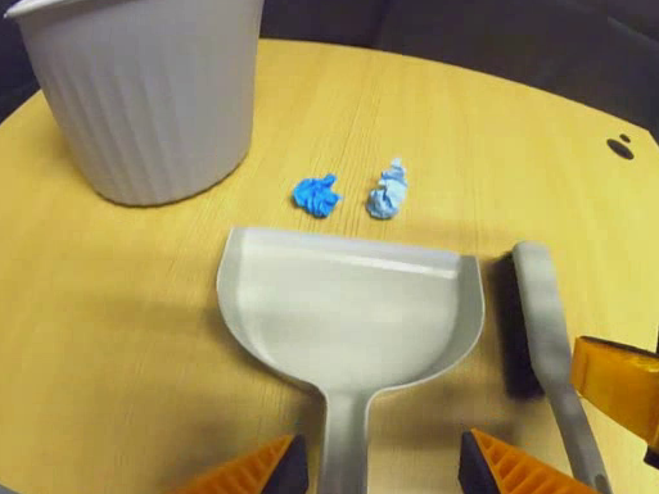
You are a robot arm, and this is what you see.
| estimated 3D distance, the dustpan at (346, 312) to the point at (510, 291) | 12 cm |
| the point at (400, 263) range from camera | 26 cm |
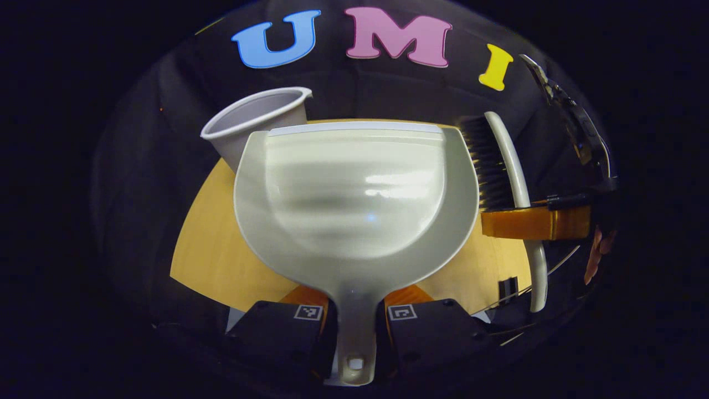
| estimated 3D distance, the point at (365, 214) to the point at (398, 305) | 9 cm |
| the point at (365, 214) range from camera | 16 cm |
